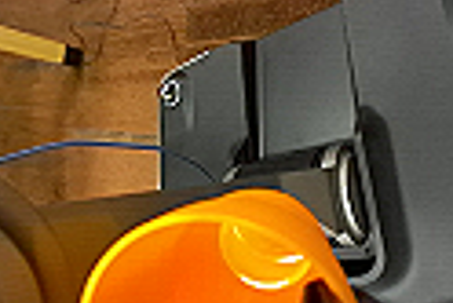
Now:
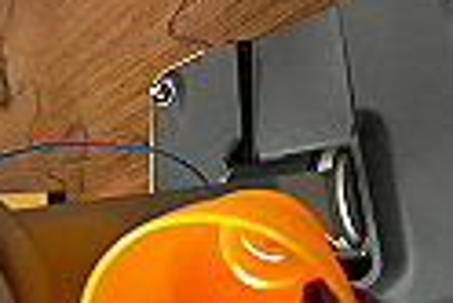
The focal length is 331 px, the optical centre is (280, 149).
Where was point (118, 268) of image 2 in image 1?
on the gripper
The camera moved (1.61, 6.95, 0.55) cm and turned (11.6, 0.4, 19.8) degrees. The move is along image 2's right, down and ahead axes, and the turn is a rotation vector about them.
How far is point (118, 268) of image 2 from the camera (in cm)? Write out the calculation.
In image 1: it moves with the camera, so can't triangulate
Depth ≈ 11.7 cm
